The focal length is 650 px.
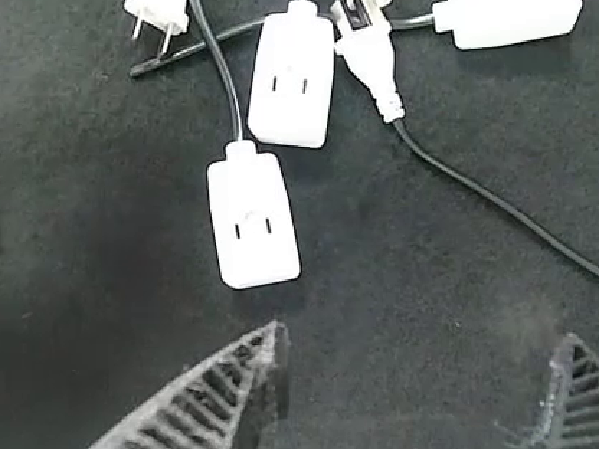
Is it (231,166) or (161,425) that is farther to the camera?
(231,166)

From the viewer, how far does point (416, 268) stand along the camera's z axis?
26.2 centimetres

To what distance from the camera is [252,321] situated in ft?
0.87

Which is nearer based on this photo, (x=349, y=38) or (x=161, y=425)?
(x=161, y=425)

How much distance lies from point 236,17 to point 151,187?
8.3 centimetres

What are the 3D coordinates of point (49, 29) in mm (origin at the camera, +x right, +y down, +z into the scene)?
(-106, -83, 295)

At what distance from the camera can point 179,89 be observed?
0.28 metres

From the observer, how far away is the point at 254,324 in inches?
10.38

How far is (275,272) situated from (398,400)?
7.1 cm

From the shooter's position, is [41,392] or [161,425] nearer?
[161,425]

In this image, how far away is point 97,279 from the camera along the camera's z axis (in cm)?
27.4

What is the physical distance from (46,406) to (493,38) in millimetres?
235

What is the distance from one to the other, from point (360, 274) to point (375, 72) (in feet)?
0.27

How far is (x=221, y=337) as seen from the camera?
0.26 metres

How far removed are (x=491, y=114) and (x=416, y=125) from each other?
0.105 ft

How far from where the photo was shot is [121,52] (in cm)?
29.1

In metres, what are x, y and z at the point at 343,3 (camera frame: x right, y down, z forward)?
(0.019, -0.094, 0.281)

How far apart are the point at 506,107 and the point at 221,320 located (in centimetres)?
14.8

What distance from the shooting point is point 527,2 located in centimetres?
25.8

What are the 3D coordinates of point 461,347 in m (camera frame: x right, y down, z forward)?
(0.065, 0.050, 0.255)

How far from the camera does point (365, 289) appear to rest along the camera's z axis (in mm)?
262
